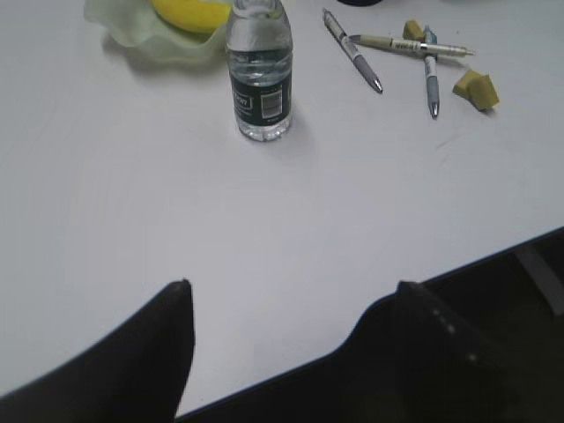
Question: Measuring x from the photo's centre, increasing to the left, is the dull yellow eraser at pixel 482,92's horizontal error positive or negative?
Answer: Negative

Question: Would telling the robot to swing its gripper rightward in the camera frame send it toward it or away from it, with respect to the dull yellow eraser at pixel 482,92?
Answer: Toward it

